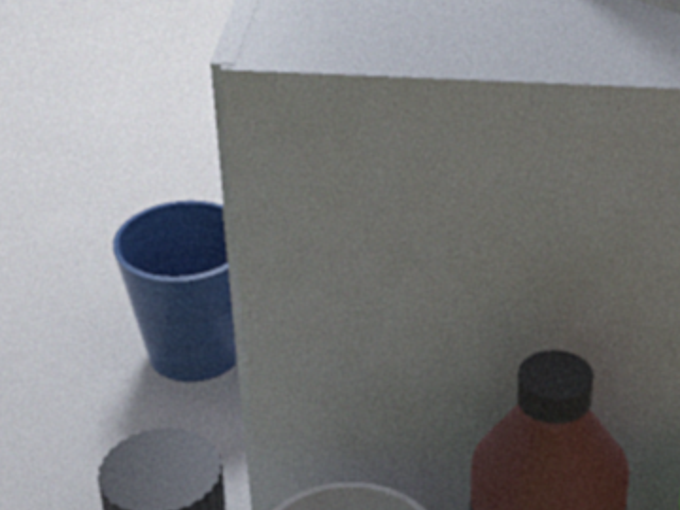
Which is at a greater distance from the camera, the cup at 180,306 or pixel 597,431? the cup at 180,306
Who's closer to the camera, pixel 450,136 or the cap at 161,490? pixel 450,136
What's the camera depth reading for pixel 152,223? 88.3 cm
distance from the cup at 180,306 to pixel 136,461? 9.0 cm
